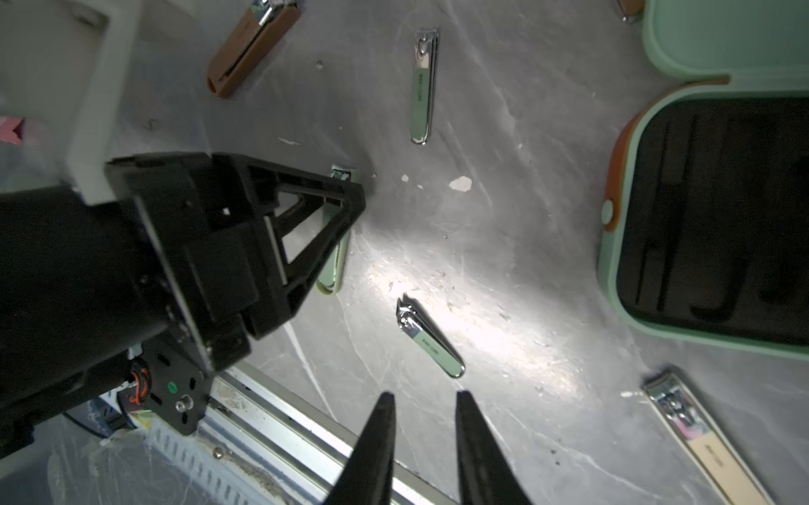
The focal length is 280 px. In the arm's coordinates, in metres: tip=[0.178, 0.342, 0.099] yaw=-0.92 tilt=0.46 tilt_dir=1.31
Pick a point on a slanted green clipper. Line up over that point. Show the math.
Slanted green clipper: pixel (430, 338)
Where the gripper would land: (453, 318)
Error right in the image ≈ -0.015 m
Error up in the image ≈ -0.014 m
Image right, in the arm's axes = (cos(yaw), sin(yaw)) = (cos(-0.92), sin(-0.92)) = (0.606, -0.796)
Image up, in the arm's axes = (-sin(yaw), cos(yaw)) = (0.796, 0.606)
Move = error right * image right + error up * image up = -0.015 * (0.606, -0.796) + (-0.014) * (0.796, 0.606) = (-0.020, 0.003) m
New position = tip + move = (0.178, 0.342) + (-0.020, 0.003) = (0.158, 0.345) m
Length of the move = sqrt((-0.020)^2 + 0.003^2) = 0.02022 m
Already lined up (within 0.02 m)? 0.02022 >= 0.02, so no
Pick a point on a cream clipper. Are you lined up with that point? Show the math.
Cream clipper: pixel (709, 442)
Where the gripper would land: (453, 318)
Error right in the image ≈ 0.137 m
Error up in the image ≈ -0.051 m
Image right, in the arm's axes = (cos(yaw), sin(yaw)) = (cos(-0.92), sin(-0.92)) = (0.606, -0.796)
Image up, in the arm's axes = (-sin(yaw), cos(yaw)) = (0.796, 0.606)
Move = error right * image right + error up * image up = 0.137 * (0.606, -0.796) + (-0.051) * (0.796, 0.606) = (0.042, -0.140) m
New position = tip + move = (0.178, 0.342) + (0.042, -0.140) = (0.220, 0.202) m
Length of the move = sqrt(0.042^2 + (-0.140)^2) = 0.146 m
Lined up (within 0.02 m)? 0.146 >= 0.02, so no
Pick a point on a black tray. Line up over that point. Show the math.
Black tray: pixel (717, 209)
Where the gripper would land: (453, 318)
Error right in the image ≈ 0.123 m
Error up in the image ≈ 0.064 m
Image right, in the arm's axes = (cos(yaw), sin(yaw)) = (cos(-0.92), sin(-0.92)) = (0.606, -0.796)
Image up, in the arm's axes = (-sin(yaw), cos(yaw)) = (0.796, 0.606)
Move = error right * image right + error up * image up = 0.123 * (0.606, -0.796) + 0.064 * (0.796, 0.606) = (0.125, -0.059) m
New position = tip + move = (0.178, 0.342) + (0.125, -0.059) = (0.303, 0.283) m
Length of the move = sqrt(0.125^2 + (-0.059)^2) = 0.138 m
Already lined up (within 0.02 m)? 0.138 >= 0.02, so no
